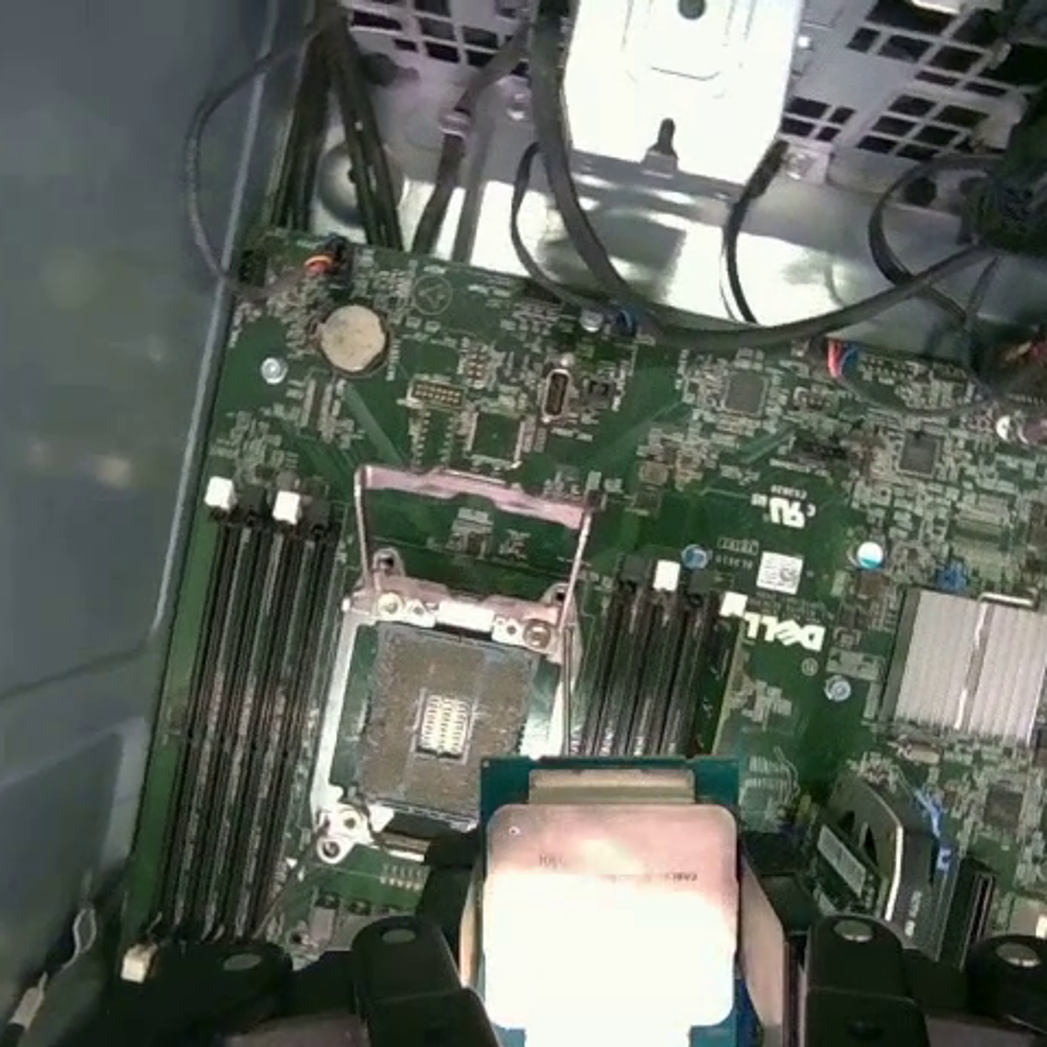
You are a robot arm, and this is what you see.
Operator: Which horizontal direction does the finned silver heatsink take toward the coin battery in this image, right or left?
Robot: left
Operator: Check this for me: is the coin battery wider than 9.9 mm? Yes or no?
Robot: Yes.
Operator: in the photo, does the coin battery have to go down or up to get to the finned silver heatsink?
Robot: down
